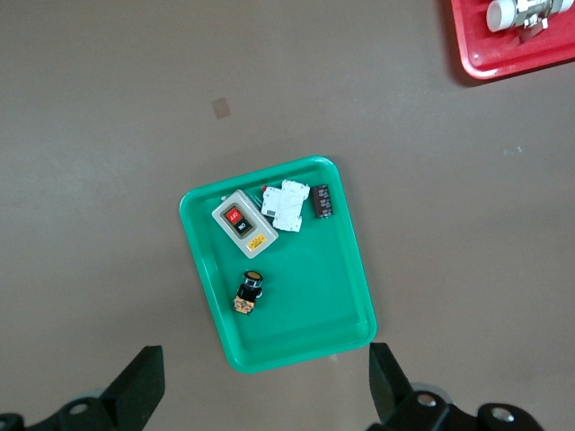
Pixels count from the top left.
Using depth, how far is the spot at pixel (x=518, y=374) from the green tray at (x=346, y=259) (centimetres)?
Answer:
37.9 cm
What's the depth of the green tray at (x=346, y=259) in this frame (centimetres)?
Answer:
58.8 cm
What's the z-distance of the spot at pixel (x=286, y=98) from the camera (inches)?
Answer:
21.7 in
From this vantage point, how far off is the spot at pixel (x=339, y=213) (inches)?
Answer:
22.3 in
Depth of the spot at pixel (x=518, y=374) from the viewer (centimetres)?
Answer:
61.7 cm
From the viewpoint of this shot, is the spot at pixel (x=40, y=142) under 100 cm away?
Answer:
Yes
